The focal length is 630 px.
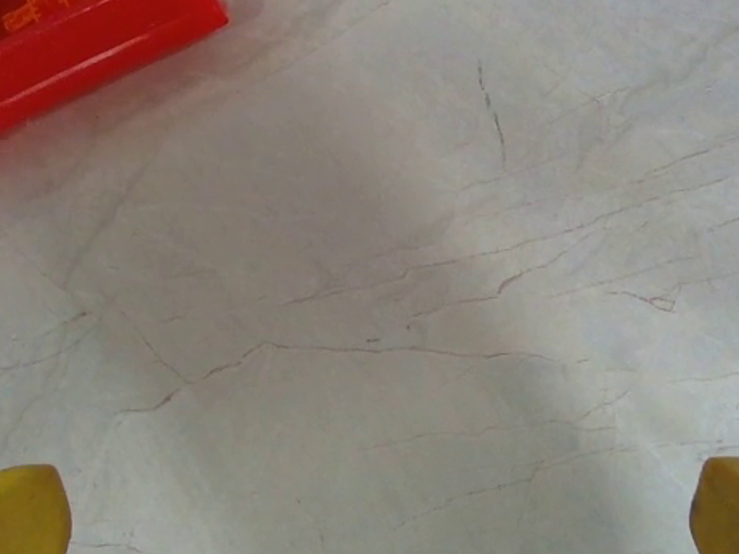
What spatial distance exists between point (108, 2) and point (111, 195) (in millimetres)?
80

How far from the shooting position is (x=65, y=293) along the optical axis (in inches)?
10.58

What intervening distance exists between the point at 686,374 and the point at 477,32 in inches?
5.83

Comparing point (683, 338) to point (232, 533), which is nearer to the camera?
point (683, 338)

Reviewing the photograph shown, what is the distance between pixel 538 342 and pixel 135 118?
0.195m

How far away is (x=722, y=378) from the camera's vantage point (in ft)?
0.677

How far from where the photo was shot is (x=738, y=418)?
203 millimetres

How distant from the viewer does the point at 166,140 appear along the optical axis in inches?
10.65

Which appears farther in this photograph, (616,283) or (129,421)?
(129,421)

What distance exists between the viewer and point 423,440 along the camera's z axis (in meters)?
0.225

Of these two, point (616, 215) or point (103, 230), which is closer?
point (616, 215)

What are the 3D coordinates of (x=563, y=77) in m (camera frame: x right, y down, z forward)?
(0.073, -0.075, 0.236)

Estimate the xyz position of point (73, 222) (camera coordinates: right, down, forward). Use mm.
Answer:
(-130, -24, 274)

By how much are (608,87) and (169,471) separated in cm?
22.0

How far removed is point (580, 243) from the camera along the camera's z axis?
0.734 ft

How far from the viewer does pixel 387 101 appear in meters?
0.250

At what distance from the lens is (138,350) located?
0.256 metres
